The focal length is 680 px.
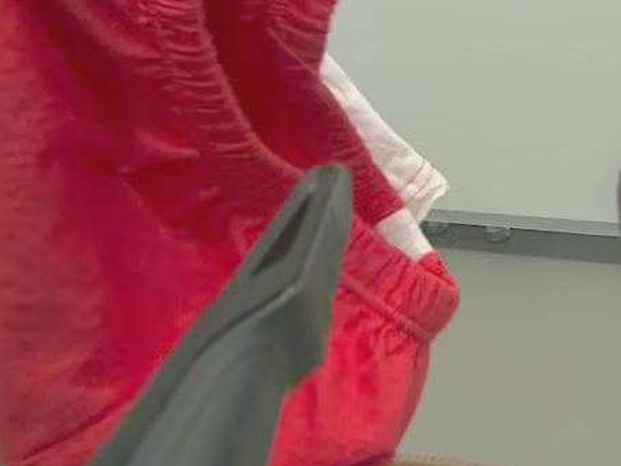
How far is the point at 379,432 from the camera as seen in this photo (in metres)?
0.193

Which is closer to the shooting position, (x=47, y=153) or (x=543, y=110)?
(x=47, y=153)

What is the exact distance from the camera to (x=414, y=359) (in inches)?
8.04

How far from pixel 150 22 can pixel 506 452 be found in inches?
23.88

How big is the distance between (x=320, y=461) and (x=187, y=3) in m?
0.120

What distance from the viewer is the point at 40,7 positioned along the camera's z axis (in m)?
0.161

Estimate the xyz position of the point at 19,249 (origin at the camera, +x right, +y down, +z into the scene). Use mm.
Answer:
(-63, 3, 169)

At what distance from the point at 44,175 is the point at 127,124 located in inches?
0.82

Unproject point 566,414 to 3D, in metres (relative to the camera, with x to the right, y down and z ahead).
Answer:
(0.255, 0.183, 0.670)

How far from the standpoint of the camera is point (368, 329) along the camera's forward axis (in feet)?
0.666

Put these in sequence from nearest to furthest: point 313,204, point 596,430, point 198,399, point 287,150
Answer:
point 198,399, point 313,204, point 287,150, point 596,430

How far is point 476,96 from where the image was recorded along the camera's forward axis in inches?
29.43

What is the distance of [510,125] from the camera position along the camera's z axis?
0.748m

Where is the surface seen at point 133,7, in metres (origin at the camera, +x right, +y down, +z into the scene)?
(-0.039, -0.050, 0.155)

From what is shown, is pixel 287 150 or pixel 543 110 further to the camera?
pixel 543 110

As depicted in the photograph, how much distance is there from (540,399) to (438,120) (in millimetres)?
332

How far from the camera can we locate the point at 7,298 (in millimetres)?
170

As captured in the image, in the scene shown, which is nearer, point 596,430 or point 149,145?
point 149,145

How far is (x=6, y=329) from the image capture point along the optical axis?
0.171 metres

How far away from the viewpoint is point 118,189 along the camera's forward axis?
18.0 cm

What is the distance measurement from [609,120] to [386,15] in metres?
0.277

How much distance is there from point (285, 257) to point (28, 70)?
3.91 inches

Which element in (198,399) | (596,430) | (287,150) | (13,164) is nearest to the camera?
(198,399)
